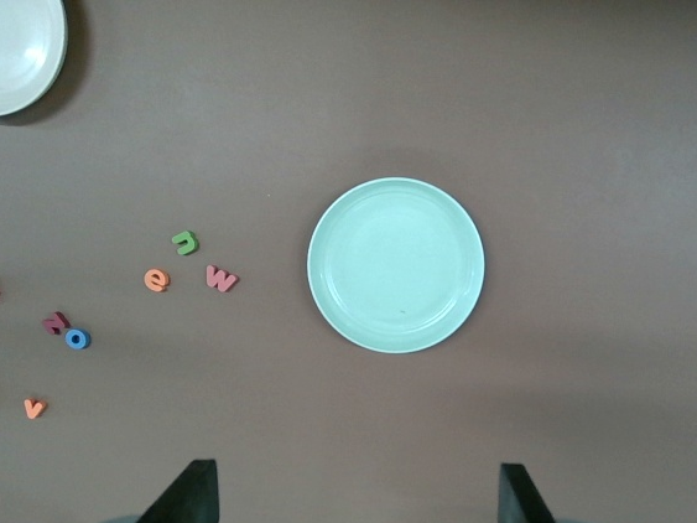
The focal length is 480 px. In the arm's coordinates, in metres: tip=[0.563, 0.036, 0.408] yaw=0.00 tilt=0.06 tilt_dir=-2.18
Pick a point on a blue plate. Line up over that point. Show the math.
Blue plate: at (395, 248)
Where the gripper would land: (392, 294)
Gap right in the picture ≈ 0.004 m
Gap up in the picture ≈ 0.054 m
Picture right, in the arm's axes = (cos(yaw), sin(yaw)) = (cos(0.00), sin(0.00)) = (1.000, 0.000)
Picture up, in the arm's axes = (-sin(yaw), cos(yaw)) = (0.000, 1.000)
Move = gap right × picture right + gap up × picture up = 0.004 × (1.000, 0.000) + 0.054 × (0.000, 1.000) = (0.004, 0.054) m
Target = tip + move = (0.563, 0.036) + (0.004, 0.054) = (0.567, 0.090) m
Distance to move = √(0.004² + 0.054²) = 0.054 m
Lined up before the move (within 0.02 m)? 0.054 ≥ 0.02, so no
